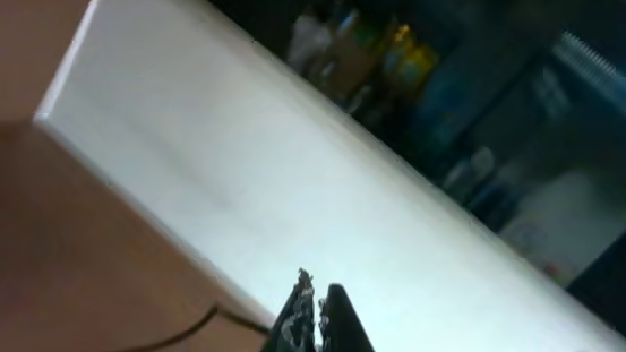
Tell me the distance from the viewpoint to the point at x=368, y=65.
2.02 m, roughly.
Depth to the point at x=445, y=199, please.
Looks like 0.61 m.
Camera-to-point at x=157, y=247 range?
Estimated at 0.67 m.
